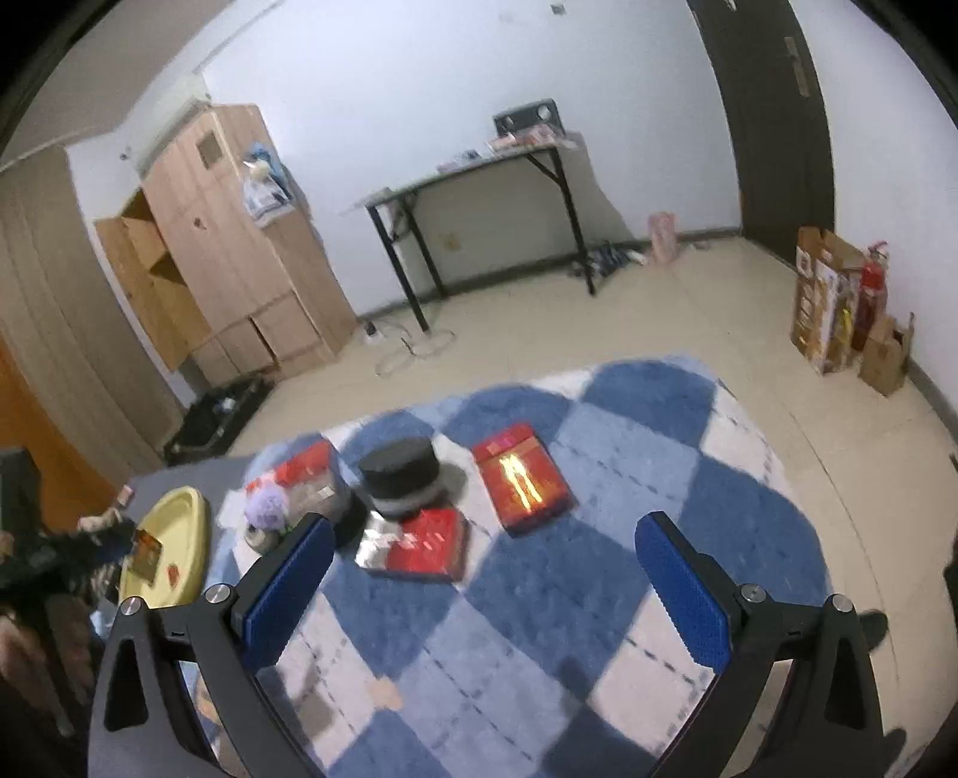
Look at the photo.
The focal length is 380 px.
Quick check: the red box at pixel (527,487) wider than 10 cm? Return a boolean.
false
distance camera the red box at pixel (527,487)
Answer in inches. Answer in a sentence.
The red box at pixel (527,487) sits 11.3 in from the camera.
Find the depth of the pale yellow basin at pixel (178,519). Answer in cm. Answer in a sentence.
Seen from the camera, the pale yellow basin at pixel (178,519) lies at a depth of 60.1 cm.
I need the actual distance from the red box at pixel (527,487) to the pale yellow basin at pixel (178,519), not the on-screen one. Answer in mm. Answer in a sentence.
The pale yellow basin at pixel (178,519) lies at a distance from the red box at pixel (527,487) of about 782 mm.
